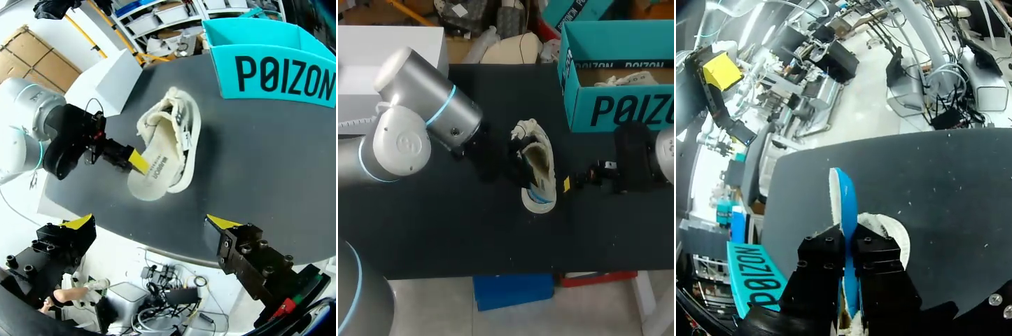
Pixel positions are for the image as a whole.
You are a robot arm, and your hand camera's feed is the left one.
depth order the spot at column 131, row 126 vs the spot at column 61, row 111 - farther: spot at column 131, row 126
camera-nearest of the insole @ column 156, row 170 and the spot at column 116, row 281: insole @ column 156, row 170
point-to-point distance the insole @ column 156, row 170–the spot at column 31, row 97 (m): 0.259
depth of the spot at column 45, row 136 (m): 0.194
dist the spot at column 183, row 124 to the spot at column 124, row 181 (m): 0.207
